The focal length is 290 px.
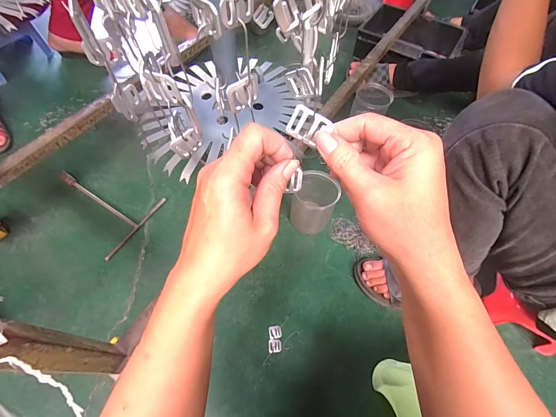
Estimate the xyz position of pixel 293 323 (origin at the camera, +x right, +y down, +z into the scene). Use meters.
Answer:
(0.033, 0.246, 0.617)

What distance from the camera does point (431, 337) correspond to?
0.611ft

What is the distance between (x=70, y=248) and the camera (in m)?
0.693

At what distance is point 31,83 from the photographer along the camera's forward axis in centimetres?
105.4

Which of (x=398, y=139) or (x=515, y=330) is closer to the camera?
(x=398, y=139)

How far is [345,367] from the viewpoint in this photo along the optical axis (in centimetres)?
59.3

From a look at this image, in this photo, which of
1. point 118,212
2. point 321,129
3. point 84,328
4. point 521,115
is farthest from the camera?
point 118,212

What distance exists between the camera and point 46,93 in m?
1.040

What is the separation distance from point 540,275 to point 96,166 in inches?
39.99

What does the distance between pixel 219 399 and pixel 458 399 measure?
1.620 ft

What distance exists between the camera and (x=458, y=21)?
111.2 centimetres

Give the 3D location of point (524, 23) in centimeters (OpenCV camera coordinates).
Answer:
(34.2, -25.7, 39.8)

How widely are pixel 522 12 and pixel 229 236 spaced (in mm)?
518

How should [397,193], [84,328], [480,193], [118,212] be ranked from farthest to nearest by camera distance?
[118,212]
[84,328]
[480,193]
[397,193]

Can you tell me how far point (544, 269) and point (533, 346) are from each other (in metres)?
0.339

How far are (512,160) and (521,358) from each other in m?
0.540

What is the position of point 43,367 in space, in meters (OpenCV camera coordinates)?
(-0.227, 0.154, 0.278)

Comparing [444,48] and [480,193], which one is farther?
[444,48]

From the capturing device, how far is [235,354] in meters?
0.585

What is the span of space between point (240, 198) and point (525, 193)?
0.355 m

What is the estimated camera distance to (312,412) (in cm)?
54.6

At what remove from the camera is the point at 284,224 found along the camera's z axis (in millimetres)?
734

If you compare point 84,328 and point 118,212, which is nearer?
point 84,328
